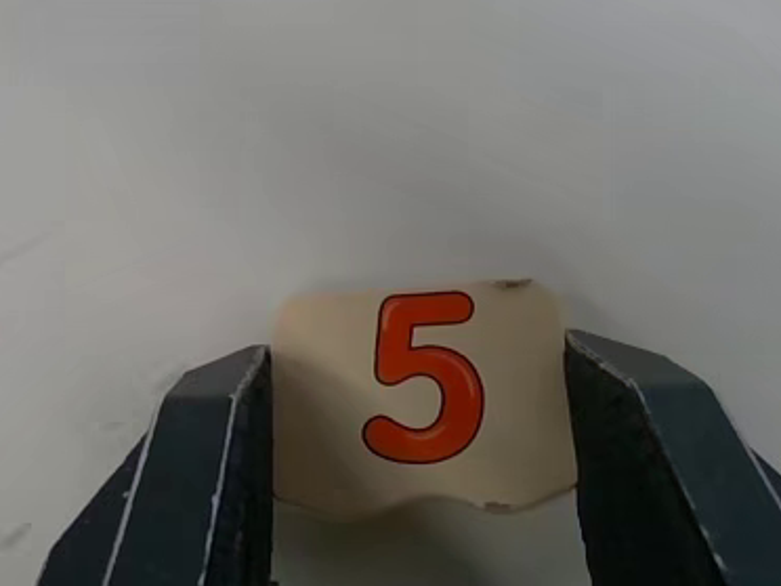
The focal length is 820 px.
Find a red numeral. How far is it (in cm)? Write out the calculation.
Pixel: (402, 362)
Edge pixels: (376, 378), (479, 378)
Apparent span = 479 - 376 = 103 px
Physical span ≈ 1.2 cm
Depth = focal length × physical span / apparent span = 820 × 1.2 / 103 = 9.6 cm
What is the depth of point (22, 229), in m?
0.11
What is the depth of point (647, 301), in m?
0.11
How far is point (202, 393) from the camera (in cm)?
8.1
